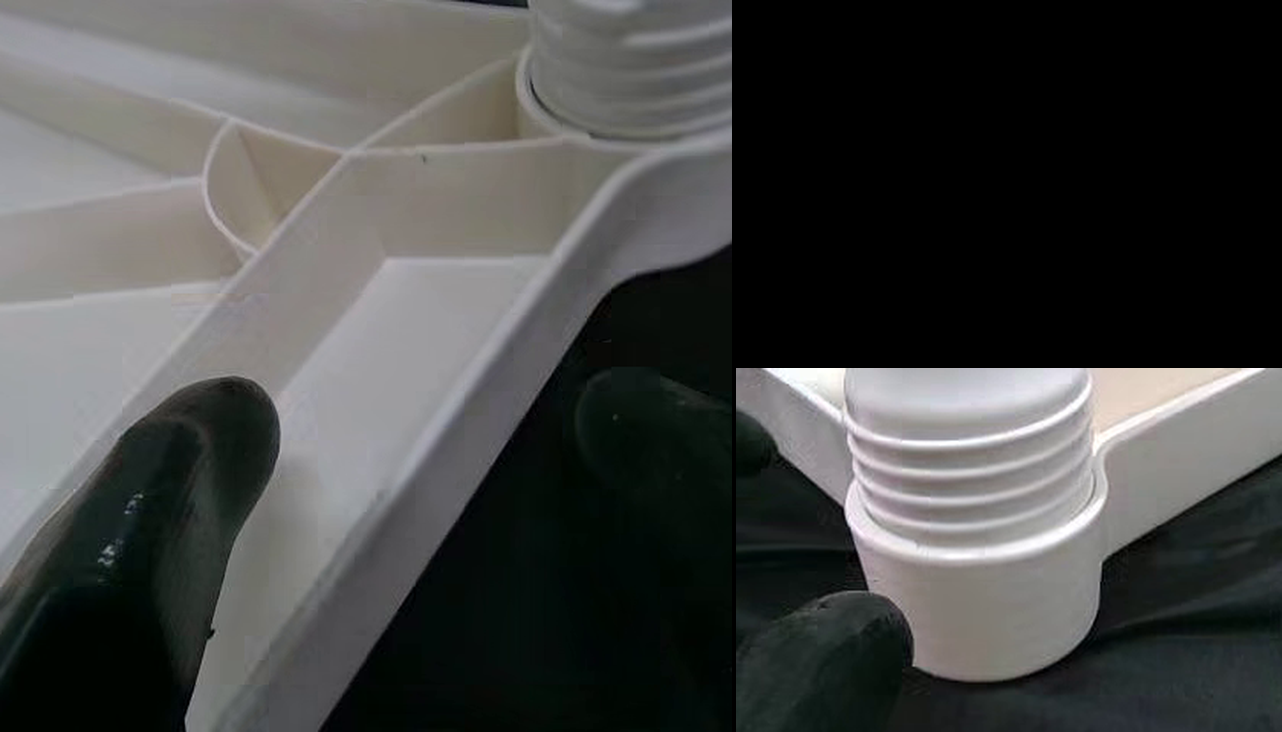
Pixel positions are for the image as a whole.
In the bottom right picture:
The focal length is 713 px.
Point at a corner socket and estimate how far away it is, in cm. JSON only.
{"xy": [971, 574], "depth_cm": 14.0}
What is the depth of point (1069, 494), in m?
0.144
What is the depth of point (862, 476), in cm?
14.2
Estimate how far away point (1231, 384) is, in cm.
17.9
